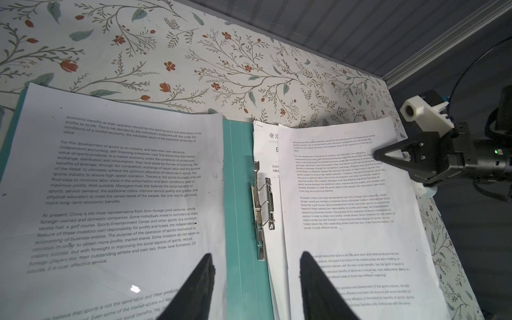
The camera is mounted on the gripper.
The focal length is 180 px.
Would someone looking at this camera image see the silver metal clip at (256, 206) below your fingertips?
No.

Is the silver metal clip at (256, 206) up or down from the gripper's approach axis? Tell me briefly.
It's down.

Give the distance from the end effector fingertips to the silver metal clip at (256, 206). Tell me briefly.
6.7 inches, roughly.

